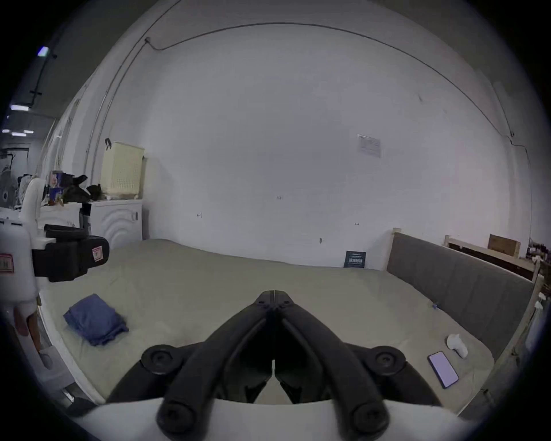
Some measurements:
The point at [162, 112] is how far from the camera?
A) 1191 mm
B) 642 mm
A
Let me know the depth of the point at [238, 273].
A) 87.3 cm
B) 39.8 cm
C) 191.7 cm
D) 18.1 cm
A
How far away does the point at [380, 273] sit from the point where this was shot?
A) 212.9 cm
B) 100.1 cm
B
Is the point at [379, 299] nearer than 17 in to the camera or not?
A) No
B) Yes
A
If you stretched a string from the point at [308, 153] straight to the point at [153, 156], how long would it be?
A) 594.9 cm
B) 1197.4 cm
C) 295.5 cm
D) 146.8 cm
D
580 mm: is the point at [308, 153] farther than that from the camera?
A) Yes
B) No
A
